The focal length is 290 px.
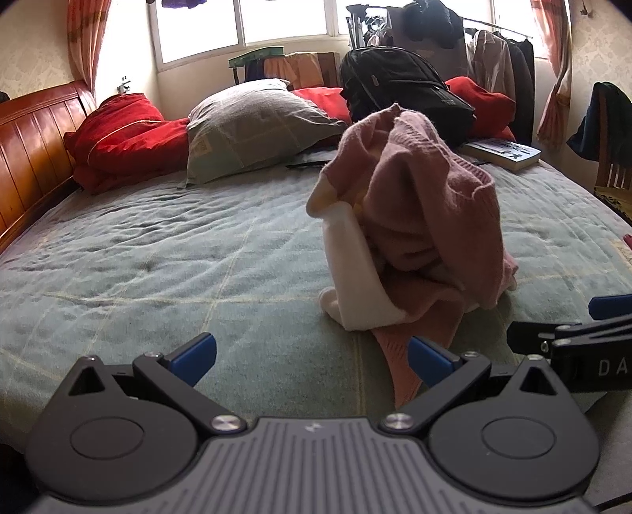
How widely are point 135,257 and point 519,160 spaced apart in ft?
3.06

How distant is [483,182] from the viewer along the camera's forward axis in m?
0.21

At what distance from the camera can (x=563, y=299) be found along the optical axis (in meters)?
0.27

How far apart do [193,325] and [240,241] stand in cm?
17.3

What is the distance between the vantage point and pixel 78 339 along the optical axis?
28.3 cm

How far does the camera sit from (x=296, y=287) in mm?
336

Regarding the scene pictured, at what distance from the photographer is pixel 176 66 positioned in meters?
1.95

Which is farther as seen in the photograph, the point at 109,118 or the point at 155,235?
the point at 109,118

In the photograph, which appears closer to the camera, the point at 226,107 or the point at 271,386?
the point at 271,386

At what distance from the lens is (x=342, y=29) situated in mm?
1896

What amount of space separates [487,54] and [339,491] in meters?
2.31

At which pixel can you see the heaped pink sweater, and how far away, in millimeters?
(427, 222), 202 millimeters

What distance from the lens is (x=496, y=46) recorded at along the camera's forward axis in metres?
1.25

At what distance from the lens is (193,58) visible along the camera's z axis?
1931 millimetres

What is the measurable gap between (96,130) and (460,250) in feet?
3.98

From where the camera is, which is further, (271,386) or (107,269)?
(107,269)

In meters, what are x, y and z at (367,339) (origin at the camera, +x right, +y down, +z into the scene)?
(0.052, 0.069, 0.267)

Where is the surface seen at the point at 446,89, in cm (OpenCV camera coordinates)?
(38.6, -50.8, 67.3)
